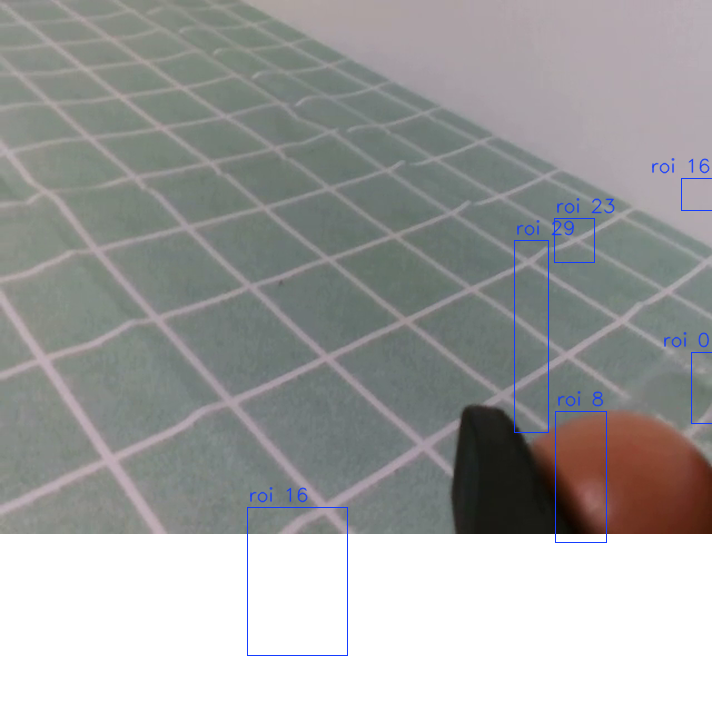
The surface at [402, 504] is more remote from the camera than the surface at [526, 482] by 9.9 cm.
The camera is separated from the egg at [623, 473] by 9.8 cm.
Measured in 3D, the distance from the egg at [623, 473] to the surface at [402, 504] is 10.1 cm.
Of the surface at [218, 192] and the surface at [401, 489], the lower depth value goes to the surface at [401, 489].
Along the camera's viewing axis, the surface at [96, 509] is 17.5 cm out.
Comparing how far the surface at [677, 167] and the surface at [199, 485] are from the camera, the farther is the surface at [677, 167].
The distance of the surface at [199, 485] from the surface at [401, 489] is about 5.6 cm.
